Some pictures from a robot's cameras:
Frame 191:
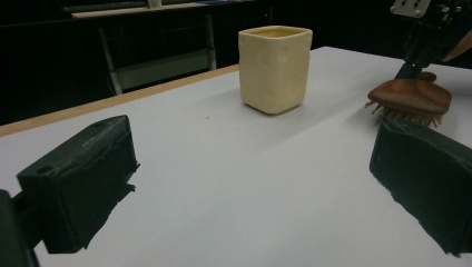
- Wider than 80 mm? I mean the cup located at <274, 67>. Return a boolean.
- true
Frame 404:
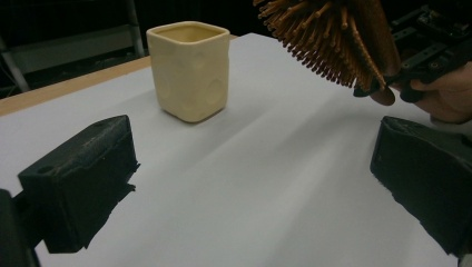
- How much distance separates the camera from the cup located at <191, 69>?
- 272 mm
